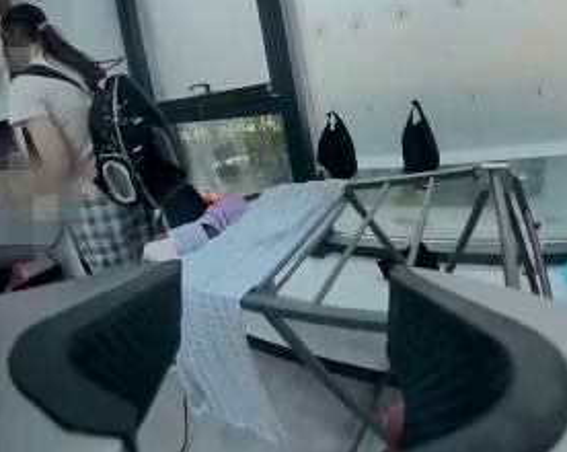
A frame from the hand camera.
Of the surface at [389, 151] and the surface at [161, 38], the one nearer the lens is the surface at [389, 151].
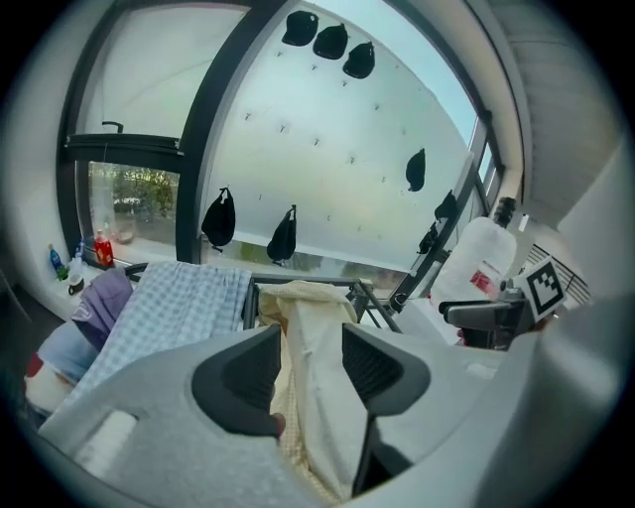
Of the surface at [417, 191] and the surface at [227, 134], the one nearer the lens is the surface at [227, 134].
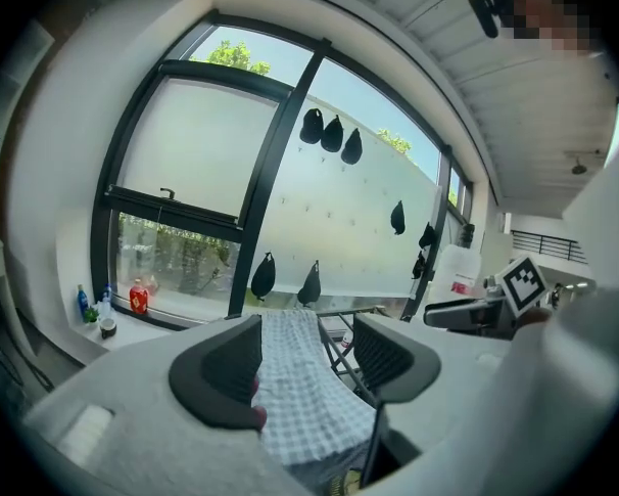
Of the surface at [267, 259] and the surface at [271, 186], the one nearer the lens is the surface at [271, 186].
